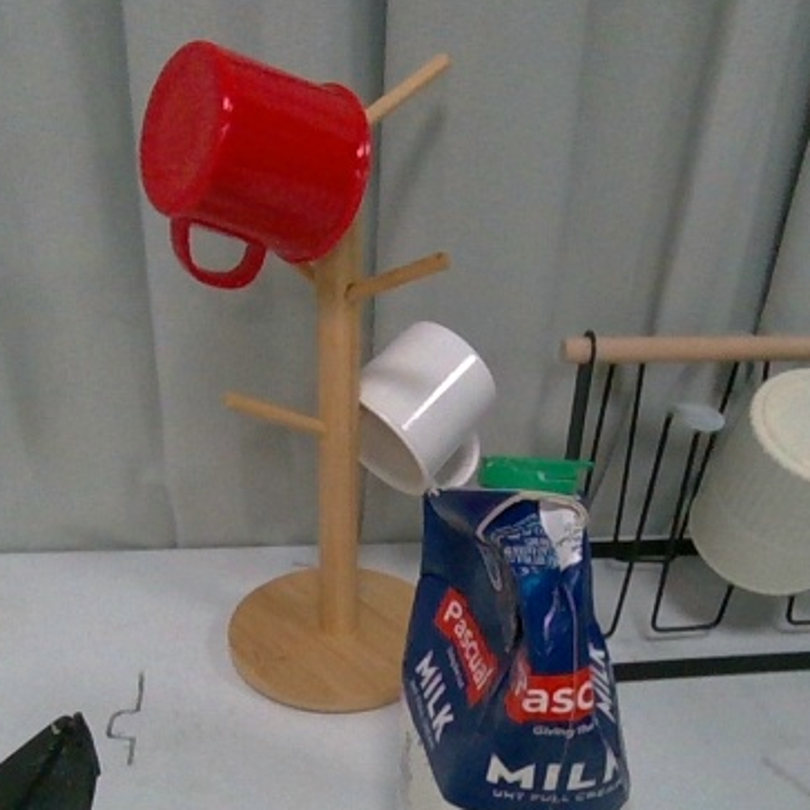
How far are the pincers' tips from the cup at (255, 155), in cm? -> My estimate: 29.0 centimetres.
